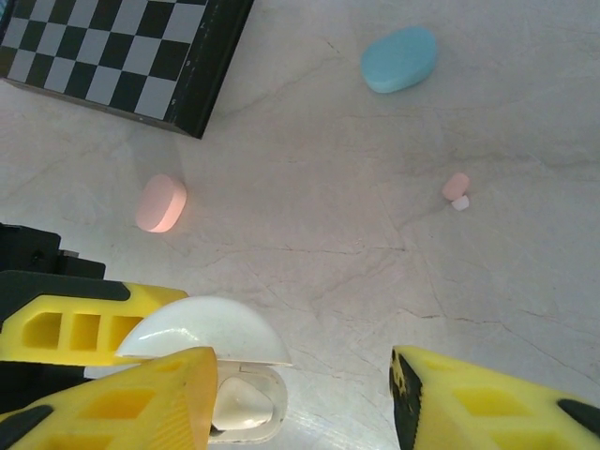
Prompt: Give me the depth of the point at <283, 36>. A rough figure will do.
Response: 14 in

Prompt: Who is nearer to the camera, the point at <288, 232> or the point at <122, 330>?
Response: The point at <122, 330>

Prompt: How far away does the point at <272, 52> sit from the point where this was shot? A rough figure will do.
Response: 14 in

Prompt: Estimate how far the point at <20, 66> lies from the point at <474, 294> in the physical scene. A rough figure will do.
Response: 23 in

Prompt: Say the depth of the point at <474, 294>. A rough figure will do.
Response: 10 in

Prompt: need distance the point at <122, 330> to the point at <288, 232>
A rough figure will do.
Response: 9 in

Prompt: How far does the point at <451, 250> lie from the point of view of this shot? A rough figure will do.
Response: 11 in

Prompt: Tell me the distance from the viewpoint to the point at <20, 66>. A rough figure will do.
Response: 18 in

